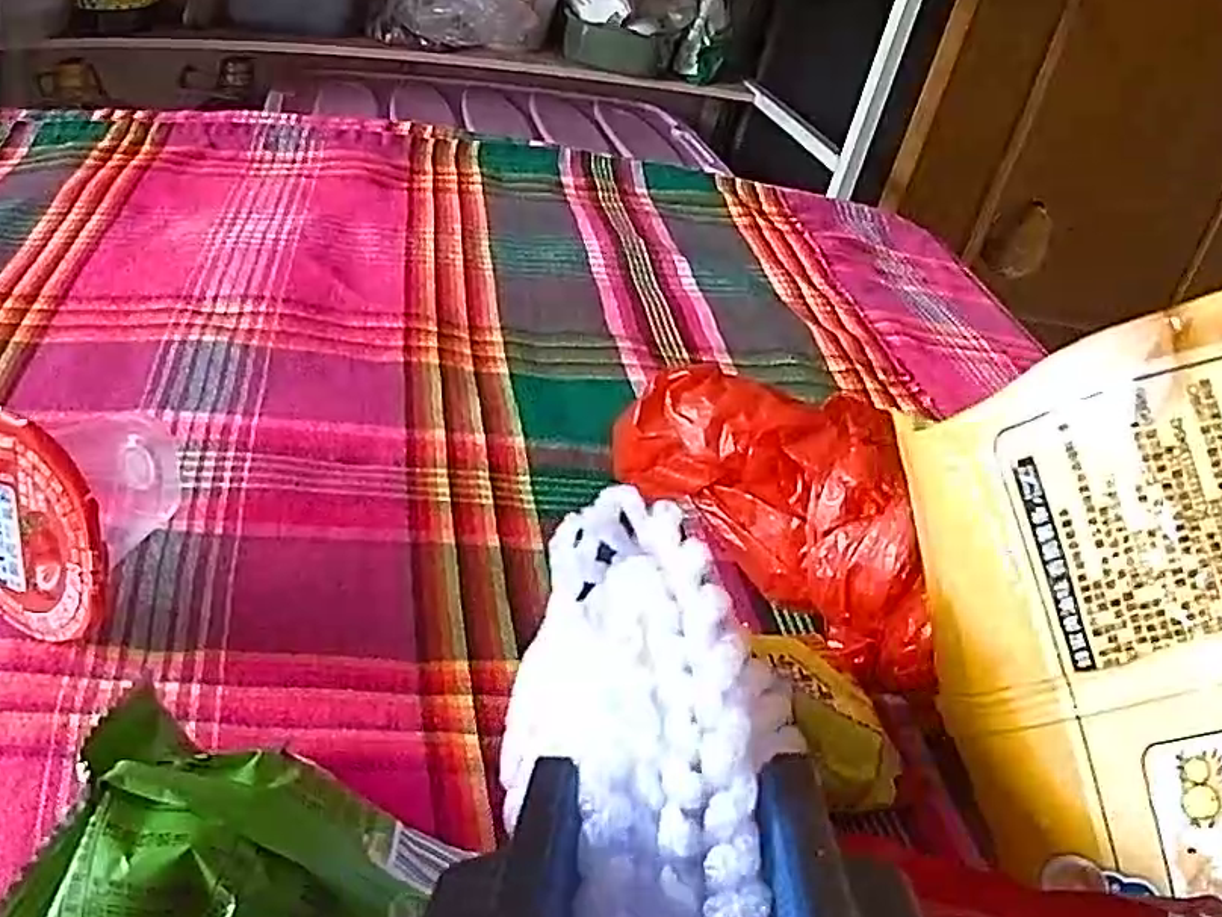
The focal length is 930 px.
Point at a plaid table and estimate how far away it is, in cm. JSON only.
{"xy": [316, 350], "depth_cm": 24.7}
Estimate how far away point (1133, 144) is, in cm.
111.0
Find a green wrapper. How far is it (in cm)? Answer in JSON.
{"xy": [195, 864], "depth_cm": 10.2}
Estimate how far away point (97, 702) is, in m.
0.15
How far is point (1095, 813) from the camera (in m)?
0.15
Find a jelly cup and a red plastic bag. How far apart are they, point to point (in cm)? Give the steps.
Jelly cup: pixel (29, 516), depth ≈ 14.1 cm
Red plastic bag: pixel (770, 486), depth ≈ 19.1 cm
Offset across the image ≈ 13.7 cm
Depth offset = 19.1 - 14.1 = 5.0 cm
Straight-line distance = √(offset across the image² + depth offset²) = √(13.7² + 5.0²) = 14.6 cm
